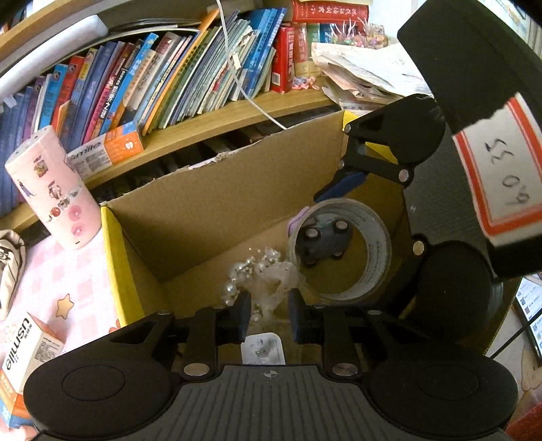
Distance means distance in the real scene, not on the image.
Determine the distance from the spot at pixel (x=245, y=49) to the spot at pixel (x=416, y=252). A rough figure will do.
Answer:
Best guess: 0.43 meters.
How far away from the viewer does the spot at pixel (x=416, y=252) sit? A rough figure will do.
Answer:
It's 0.11 meters away.
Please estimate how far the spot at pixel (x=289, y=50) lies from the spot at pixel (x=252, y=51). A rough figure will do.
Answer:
Approximately 0.07 meters.
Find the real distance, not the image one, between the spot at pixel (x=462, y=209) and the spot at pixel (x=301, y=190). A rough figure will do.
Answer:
0.19 meters or so.
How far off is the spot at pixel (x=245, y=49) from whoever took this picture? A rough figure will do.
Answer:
About 0.36 meters.
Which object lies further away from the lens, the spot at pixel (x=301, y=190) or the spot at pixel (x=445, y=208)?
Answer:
My answer is the spot at pixel (x=301, y=190).
